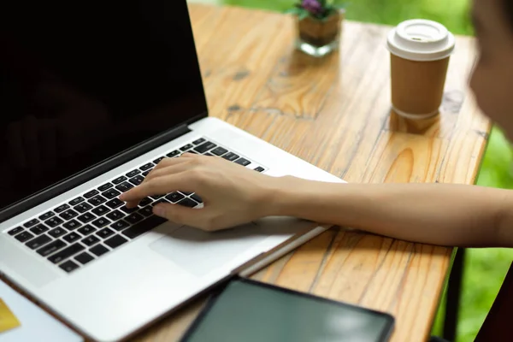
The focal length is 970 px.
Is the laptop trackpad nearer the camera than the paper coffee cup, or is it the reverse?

The laptop trackpad.

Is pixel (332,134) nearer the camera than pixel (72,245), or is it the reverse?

Pixel (72,245).

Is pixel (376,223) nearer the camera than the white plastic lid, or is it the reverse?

Pixel (376,223).

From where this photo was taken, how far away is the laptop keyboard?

Approx. 105.7 cm.

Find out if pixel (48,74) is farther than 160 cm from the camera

No.

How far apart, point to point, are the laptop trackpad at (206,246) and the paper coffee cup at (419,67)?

Approx. 37.7 cm.

